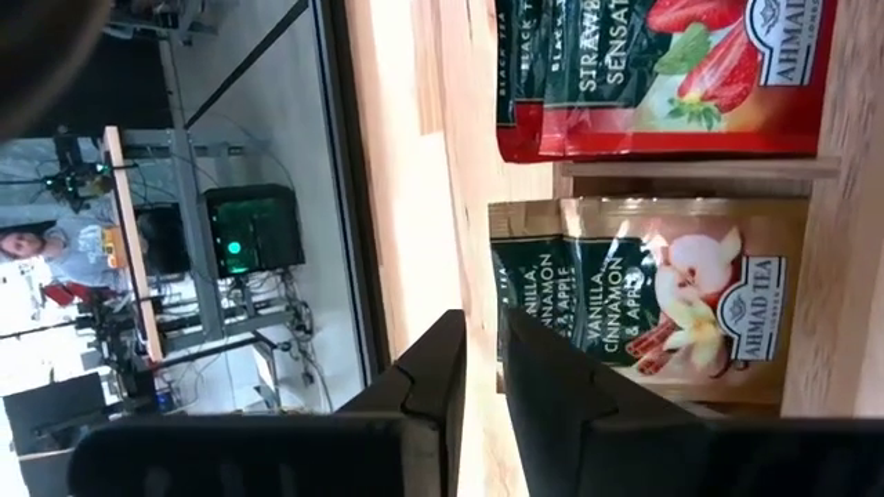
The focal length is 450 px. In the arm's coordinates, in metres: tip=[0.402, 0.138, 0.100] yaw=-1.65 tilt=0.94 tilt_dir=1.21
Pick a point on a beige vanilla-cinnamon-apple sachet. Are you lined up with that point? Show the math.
Beige vanilla-cinnamon-apple sachet: pixel (663, 304)
Spot straight below the gripper: (586, 306)
Gap right in the picture ≈ 0.017 m
Gap up in the picture ≈ 0.002 m
Picture right, in the arm's axes = (cos(yaw), sin(yaw)) = (cos(-1.65), sin(-1.65)) = (-0.079, -0.997)
Picture up, in the arm's axes = (-sin(yaw), cos(yaw)) = (0.997, -0.079)
Move = gap right · picture right + gap up · picture up = 0.017 · (-0.079, -0.997) + 0.002 · (0.997, -0.079) = (0.001, -0.017) m
Target = tip + move = (0.402, 0.138) + (0.001, -0.017) = (0.403, 0.121) m
Distance to move = √(0.001² + (-0.017)²) = 0.017 m
Lined up (within 0.02 m)? 0.017 < 0.02, so yes
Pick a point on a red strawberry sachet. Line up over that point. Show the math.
Red strawberry sachet: pixel (676, 69)
Spot straight below the gripper: (586, 306)
Gap right in the picture ≈ 0.023 m
Gap up in the picture ≈ 0.063 m
Picture right, in the arm's axes = (cos(yaw), sin(yaw)) = (cos(-1.65), sin(-1.65)) = (-0.079, -0.997)
Picture up, in the arm's axes = (-sin(yaw), cos(yaw)) = (0.997, -0.079)
Move = gap right · picture right + gap up · picture up = 0.023 · (-0.079, -0.997) + 0.063 · (0.997, -0.079) = (0.061, -0.028) m
Target = tip + move = (0.402, 0.138) + (0.061, -0.028) = (0.463, 0.110) m
Distance to move = √(0.061² + (-0.028)²) = 0.067 m
Lined up before the move (within 0.02 m)? 0.067 ≥ 0.02, so no
